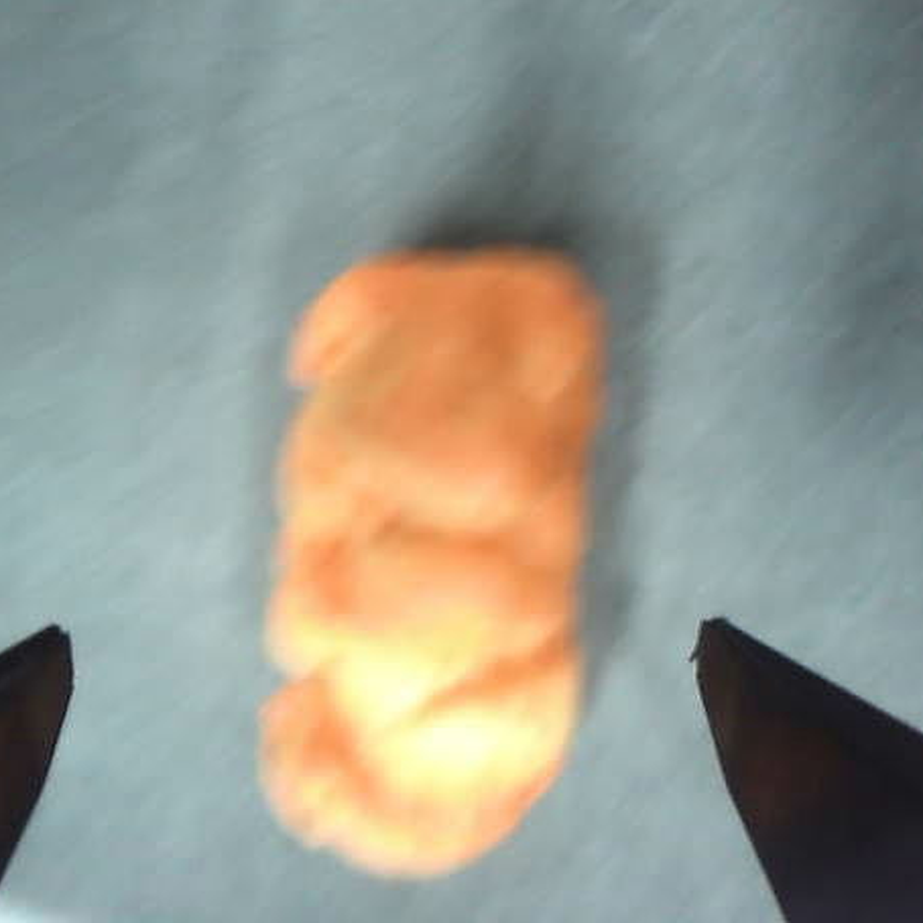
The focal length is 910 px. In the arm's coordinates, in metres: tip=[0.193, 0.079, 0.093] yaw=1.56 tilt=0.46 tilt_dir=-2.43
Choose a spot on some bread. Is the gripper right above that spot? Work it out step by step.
Bread: at (429, 560)
Where the gripper would land: (461, 591)
Offset right in the picture ≈ -0.006 m
Offset up in the picture ≈ 0.005 m
Picture right, in the arm's axes = (cos(yaw), sin(yaw)) = (cos(1.56), sin(1.56)) = (0.011, 1.000)
Picture up, in the arm's axes = (-sin(yaw), cos(yaw)) = (-1.000, 0.011)
Move = offset right × picture right + offset up × picture up = -0.006 × (0.011, 1.000) + 0.005 × (-1.000, 0.011) = (-0.005, -0.006) m
New position = tip + move = (0.193, 0.079) + (-0.005, -0.006) = (0.188, 0.073) m
Length of the move = √((-0.005)² + (-0.006)²) = 0.008 m
Lined up (within 0.02 m)? 0.008 < 0.02, so yes
